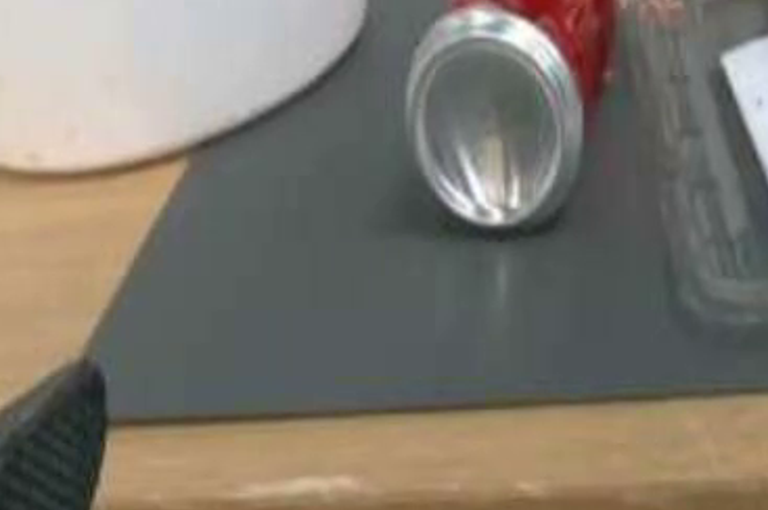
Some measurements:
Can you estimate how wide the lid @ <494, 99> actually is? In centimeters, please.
5.4 cm or so.
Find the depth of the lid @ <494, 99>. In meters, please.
Looks like 0.309 m.
